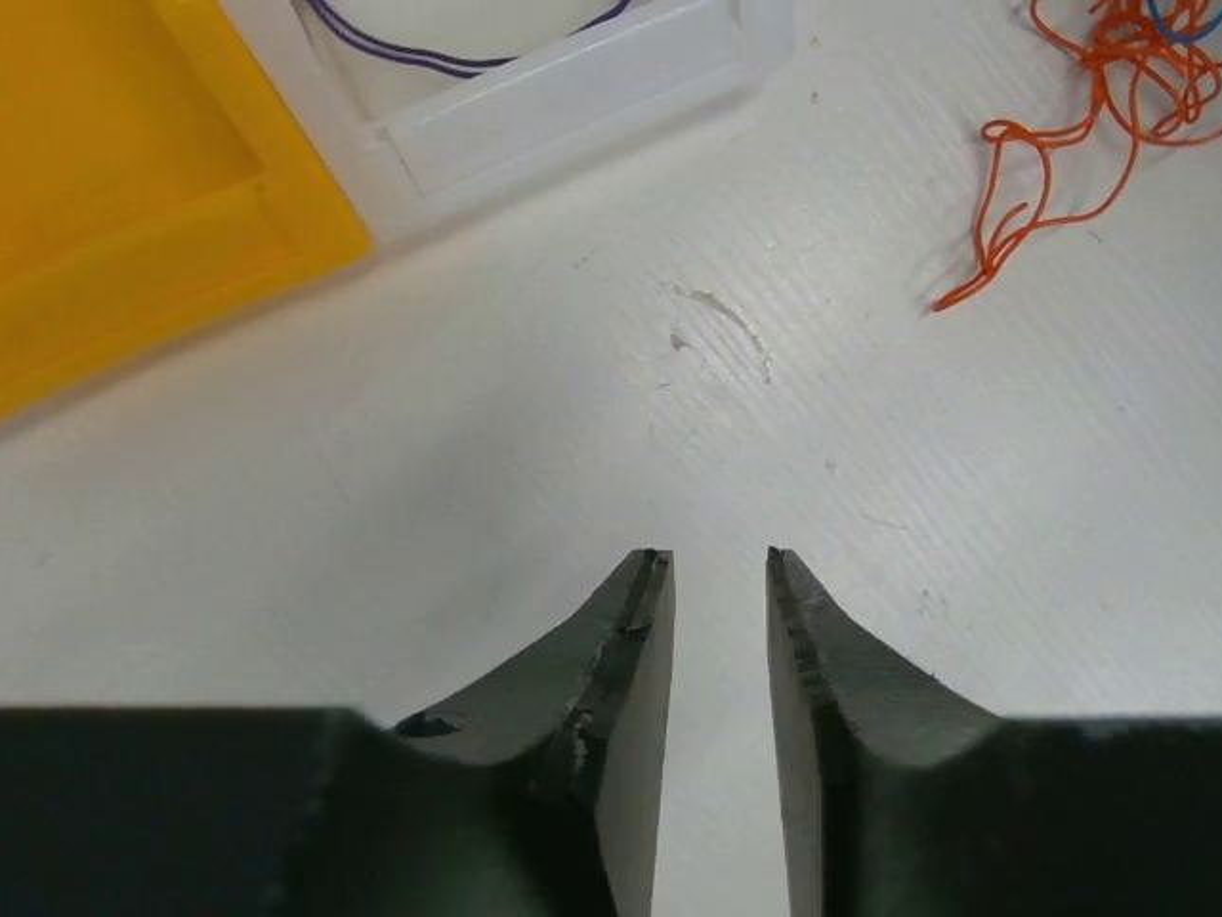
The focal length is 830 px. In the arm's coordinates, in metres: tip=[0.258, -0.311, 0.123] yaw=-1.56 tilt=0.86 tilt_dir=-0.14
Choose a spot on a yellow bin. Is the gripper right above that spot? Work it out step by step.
Yellow bin: at (161, 148)
Spot straight below the gripper: (666, 517)
Gap right in the image: about -0.136 m
Gap up in the image: about 0.099 m
Image right, in the arm's axes = (cos(yaw), sin(yaw)) = (cos(-1.56), sin(-1.56)) = (0.011, -1.000)
Image up, in the arm's axes = (-sin(yaw), cos(yaw)) = (1.000, 0.011)
Move = gap right * image right + gap up * image up = -0.136 * (0.011, -1.000) + 0.099 * (1.000, 0.011) = (0.098, 0.137) m
Target = tip + move = (0.258, -0.311) + (0.098, 0.137) = (0.356, -0.174) m
Distance to move = sqrt(0.098^2 + 0.137^2) = 0.168 m
Lined up (within 0.02 m)? 0.168 >= 0.02, so no
